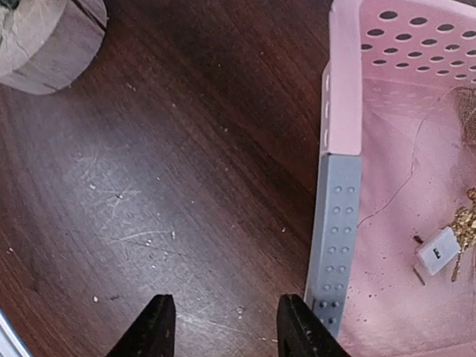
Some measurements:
Tell me the along-axis distance from the gripper's tips to the pink basket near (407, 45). I need it in cm. Number only.
Answer:
6.7
Say whether the pink basket is left of the gripper. Write 1 for yes and 0 for no.
Answer:
0
Up or down, and how much, to bring the fingers in line with the pink basket in the wrist camera picture? I need it in cm. Number only. Use signs: + is up.
Answer:
8.5
